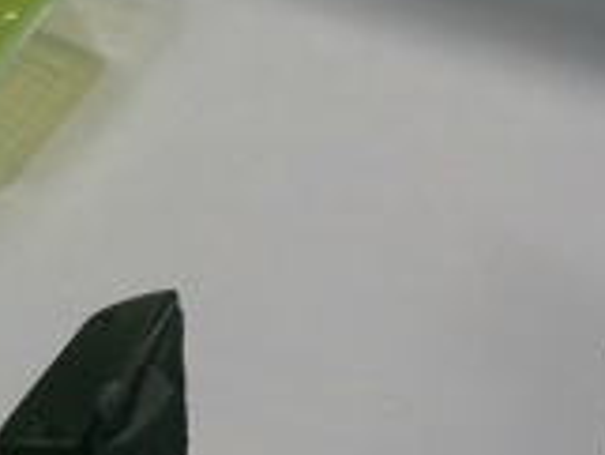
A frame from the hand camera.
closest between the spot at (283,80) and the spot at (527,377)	the spot at (527,377)
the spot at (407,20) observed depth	30.2cm
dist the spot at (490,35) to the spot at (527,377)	12.6cm
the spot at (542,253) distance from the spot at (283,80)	13.6cm
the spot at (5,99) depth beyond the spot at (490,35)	14.0cm
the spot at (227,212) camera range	29.2cm
